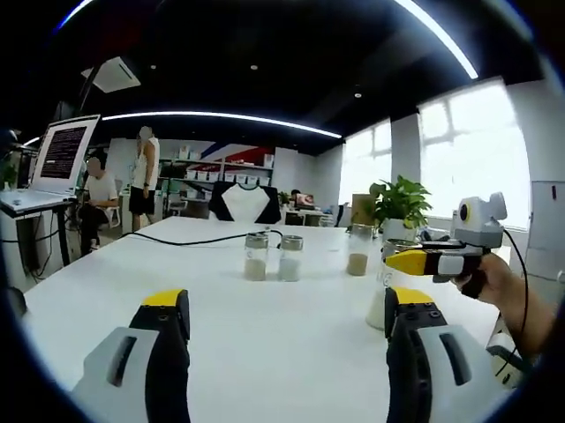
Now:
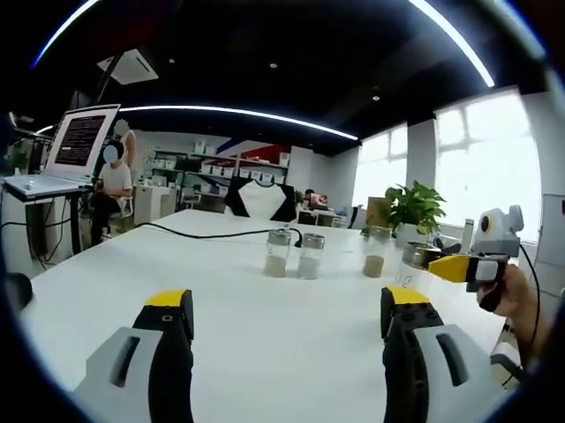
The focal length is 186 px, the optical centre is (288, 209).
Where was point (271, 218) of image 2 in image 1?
[256, 221]
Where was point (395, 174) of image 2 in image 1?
[379, 169]
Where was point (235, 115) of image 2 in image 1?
[218, 118]
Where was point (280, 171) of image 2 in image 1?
[265, 173]
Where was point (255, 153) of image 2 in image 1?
[239, 156]
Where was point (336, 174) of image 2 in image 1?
[321, 173]
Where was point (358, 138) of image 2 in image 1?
[342, 136]
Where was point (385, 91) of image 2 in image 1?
[367, 88]
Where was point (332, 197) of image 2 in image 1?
[318, 197]
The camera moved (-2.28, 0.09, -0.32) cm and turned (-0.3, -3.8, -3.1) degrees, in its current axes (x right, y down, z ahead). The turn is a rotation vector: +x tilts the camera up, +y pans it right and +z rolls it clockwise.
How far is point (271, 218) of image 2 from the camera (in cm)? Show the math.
Match in image 1: (256, 221)
Lens distortion: small
Without the rotation = (256, 221) rotated by (0.3, 3.8, 3.1) degrees = (268, 219)
Parallax in x = 268 - 271 = -3 px, too small to triangulate
Depth by eye ≈ 120.0 cm
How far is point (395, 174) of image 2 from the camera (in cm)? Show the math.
Match in image 1: (379, 169)
Lens distortion: too large to triangulate
Depth by eye ≈ 293.0 cm
